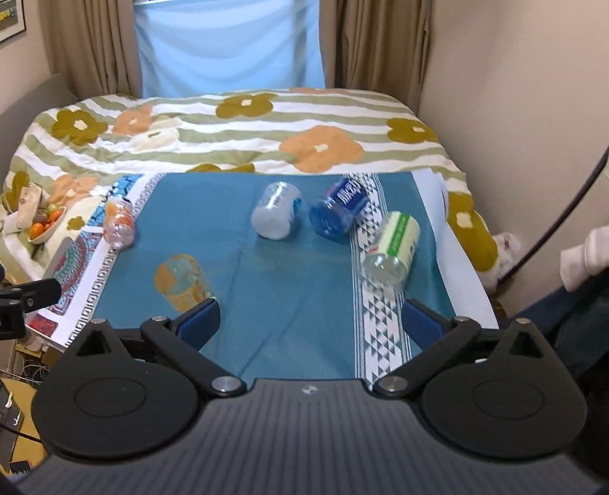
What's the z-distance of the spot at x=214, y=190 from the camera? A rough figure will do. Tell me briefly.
The spot at x=214, y=190 sits 54 cm from the camera.
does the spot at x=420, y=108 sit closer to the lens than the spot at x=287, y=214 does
No
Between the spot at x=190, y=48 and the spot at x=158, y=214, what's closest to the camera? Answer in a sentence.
Depth-wise, of the spot at x=190, y=48 and the spot at x=158, y=214, the nearer is the spot at x=158, y=214.
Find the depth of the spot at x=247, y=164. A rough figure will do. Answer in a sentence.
In this image, the depth of the spot at x=247, y=164 is roughly 88 cm.
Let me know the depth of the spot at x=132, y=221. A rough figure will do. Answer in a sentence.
Judging by eye, the spot at x=132, y=221 is 43 cm from the camera.
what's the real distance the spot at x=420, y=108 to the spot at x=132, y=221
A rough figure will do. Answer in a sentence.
The 3D distance between the spot at x=420, y=108 and the spot at x=132, y=221 comes to 151 cm.
